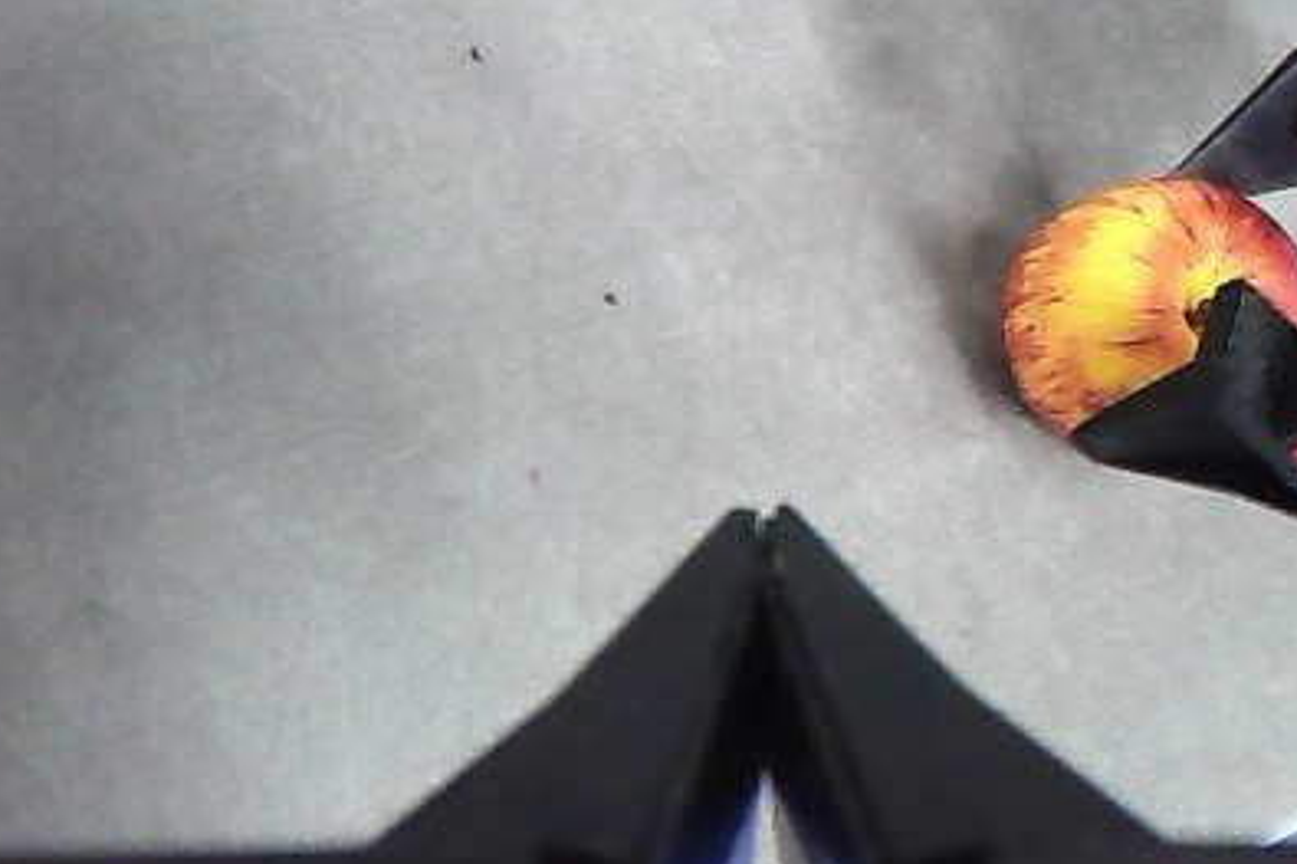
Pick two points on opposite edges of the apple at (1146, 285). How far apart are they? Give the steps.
True size ~ 7.2 cm
Edges: (1007, 347), (1280, 227)
Apparent size = sqrt((1280 - 1007)**2 + (347 - 227)**2) = 298 px
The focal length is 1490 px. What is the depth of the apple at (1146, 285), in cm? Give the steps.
Distance = focal length * true size / apparent size = 1490 * 7.2 / 298 = 36.0 cm
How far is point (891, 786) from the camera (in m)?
0.083
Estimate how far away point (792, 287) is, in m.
0.388
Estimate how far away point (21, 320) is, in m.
0.320
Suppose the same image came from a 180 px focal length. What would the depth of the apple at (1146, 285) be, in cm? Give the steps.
Distance = focal length * true size / apparent size = 180 * 7.2 / 298 = 4.3 cm
